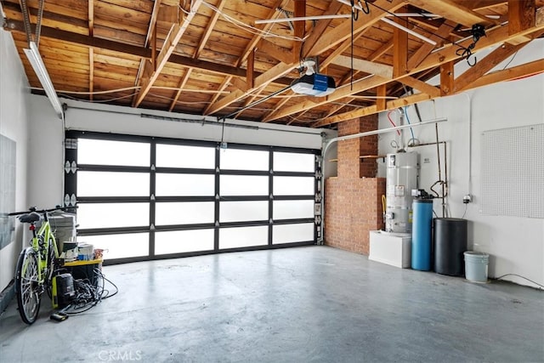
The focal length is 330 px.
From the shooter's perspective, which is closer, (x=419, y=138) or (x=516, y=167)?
(x=516, y=167)

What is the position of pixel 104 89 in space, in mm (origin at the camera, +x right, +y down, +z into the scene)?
(-2816, -1548, 5496)

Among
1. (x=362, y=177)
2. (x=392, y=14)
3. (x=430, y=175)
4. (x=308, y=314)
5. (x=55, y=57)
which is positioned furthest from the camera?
(x=362, y=177)

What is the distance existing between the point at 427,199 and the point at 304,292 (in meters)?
2.92

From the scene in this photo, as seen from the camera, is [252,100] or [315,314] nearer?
[315,314]

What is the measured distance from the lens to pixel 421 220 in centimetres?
554

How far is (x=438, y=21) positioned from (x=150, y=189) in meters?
5.27

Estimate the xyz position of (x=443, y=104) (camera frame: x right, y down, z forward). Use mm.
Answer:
(3079, -1375, 5859)

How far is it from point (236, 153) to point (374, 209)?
10.2ft

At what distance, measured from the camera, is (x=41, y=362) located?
8.49ft

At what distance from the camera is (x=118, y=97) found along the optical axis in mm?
5758

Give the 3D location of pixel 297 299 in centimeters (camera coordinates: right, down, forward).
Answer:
(31, 147, 407)

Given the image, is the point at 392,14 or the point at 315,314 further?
the point at 315,314

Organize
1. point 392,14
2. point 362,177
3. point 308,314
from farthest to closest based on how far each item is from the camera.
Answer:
point 362,177, point 308,314, point 392,14

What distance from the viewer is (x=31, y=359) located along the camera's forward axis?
2.64m

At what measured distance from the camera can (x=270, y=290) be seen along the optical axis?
14.5 ft

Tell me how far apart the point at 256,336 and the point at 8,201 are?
3166mm

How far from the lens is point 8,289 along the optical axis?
3807 millimetres

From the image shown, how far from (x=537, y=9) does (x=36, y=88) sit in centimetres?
648

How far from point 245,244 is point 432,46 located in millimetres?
5076

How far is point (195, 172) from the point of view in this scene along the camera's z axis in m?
6.51

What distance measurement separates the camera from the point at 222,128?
6793mm

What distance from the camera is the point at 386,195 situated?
254 inches
